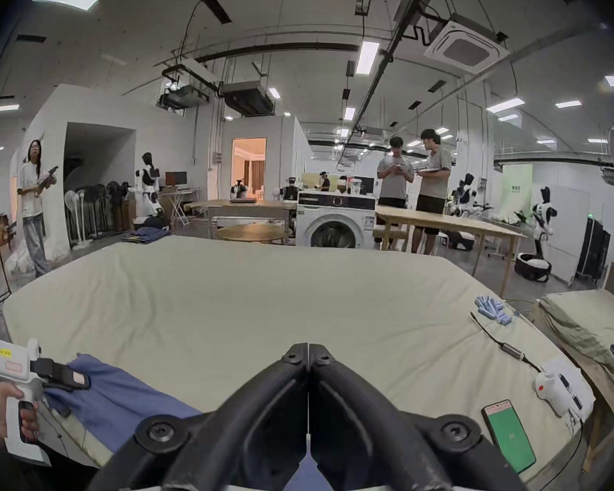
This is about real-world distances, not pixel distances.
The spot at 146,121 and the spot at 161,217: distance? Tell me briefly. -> 2.87 meters or so.
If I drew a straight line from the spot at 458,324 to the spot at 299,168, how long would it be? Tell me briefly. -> ~7.48 meters
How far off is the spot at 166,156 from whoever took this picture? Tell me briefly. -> Roughly 4.62 meters from the viewpoint.
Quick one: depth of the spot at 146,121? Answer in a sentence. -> The spot at 146,121 sits about 3.63 meters away.
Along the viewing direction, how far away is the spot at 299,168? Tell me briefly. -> 7.30 meters.
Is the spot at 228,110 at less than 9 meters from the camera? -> yes
